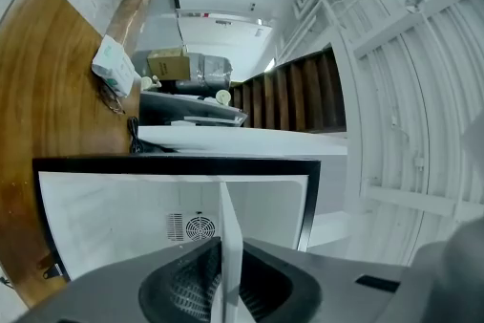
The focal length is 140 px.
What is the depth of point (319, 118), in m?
1.815
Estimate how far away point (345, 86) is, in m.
1.316
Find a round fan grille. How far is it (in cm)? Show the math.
Pixel: (199, 227)
Endpoints: (186, 230), (213, 225)
Span in the image = √((213 − 186)² + (230 − 225)²) = 27 px
Real span ≈ 7.9 cm
Distance = focal length × real span / span in the image = 140 × 7.9 / 27 = 41.0 cm
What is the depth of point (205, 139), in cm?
135.2
